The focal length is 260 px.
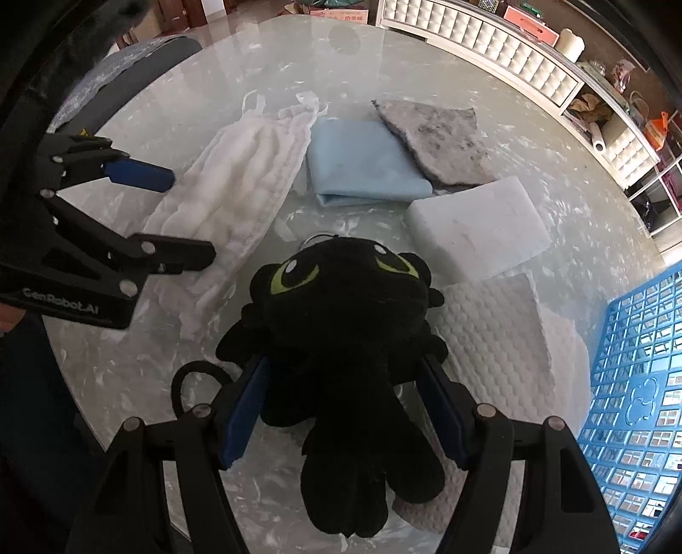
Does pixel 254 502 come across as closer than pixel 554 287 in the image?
Yes

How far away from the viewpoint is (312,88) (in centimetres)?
14.7

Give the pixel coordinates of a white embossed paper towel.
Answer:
(502, 332)

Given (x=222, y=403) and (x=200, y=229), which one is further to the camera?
(x=200, y=229)

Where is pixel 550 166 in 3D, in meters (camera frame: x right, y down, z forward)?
(0.172, -0.103, 0.148)

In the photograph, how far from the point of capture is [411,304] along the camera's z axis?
82mm

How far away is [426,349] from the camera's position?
0.100 m

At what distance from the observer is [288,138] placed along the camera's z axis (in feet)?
0.428

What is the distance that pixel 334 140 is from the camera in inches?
5.09

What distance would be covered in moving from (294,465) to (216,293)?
0.084 metres

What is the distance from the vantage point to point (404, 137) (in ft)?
0.429

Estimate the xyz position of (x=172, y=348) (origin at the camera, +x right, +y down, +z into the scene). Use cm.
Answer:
(-8.1, 2.8, 10.3)

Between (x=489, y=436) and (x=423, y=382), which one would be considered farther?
(x=423, y=382)

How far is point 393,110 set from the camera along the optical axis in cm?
14.1

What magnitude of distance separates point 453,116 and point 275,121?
0.399ft

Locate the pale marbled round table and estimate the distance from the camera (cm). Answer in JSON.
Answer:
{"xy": [128, 375], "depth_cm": 9.7}

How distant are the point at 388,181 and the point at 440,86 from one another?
138 millimetres

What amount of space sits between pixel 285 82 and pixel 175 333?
0.188 metres

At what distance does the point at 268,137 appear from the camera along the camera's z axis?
130 mm
